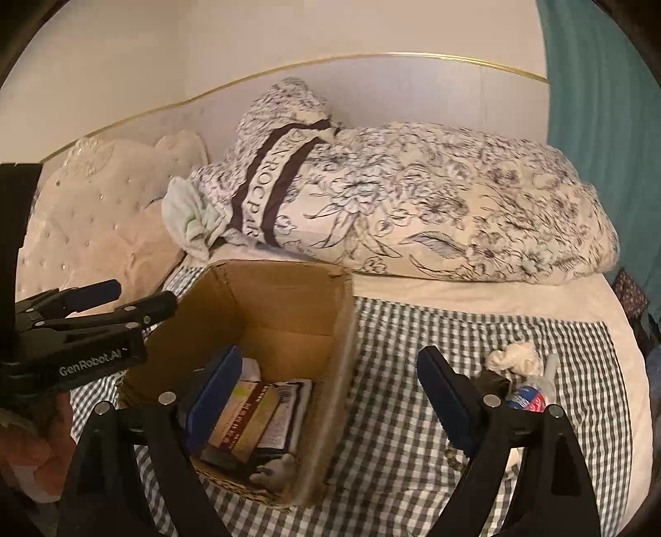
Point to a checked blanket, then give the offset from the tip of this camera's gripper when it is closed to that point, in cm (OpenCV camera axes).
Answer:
(397,413), offset (9.0, 14.9, 17.5)

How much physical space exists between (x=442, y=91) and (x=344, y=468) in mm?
1243

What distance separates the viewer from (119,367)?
0.286 ft

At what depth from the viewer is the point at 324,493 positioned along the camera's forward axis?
0.731 feet

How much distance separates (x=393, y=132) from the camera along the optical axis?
620 mm

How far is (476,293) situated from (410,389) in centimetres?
25.6

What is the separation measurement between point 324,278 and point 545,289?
19.83 inches

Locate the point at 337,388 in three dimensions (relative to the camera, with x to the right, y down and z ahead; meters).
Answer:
(0.008, 0.113, 0.242)

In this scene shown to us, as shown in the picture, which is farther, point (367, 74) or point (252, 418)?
point (367, 74)

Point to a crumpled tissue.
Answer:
[514,357]

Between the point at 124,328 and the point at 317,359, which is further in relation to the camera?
the point at 317,359

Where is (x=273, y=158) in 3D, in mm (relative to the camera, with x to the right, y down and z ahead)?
(-128, -268, 524)

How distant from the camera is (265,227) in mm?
537

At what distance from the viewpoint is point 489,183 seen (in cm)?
52.1

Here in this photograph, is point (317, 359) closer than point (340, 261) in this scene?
Yes

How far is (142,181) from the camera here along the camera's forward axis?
1.04m

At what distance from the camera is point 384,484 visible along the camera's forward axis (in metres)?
0.22

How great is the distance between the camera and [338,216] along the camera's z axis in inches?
19.33

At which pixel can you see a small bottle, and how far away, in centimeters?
[531,397], 22.4 centimeters

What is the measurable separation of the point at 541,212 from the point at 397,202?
358 mm
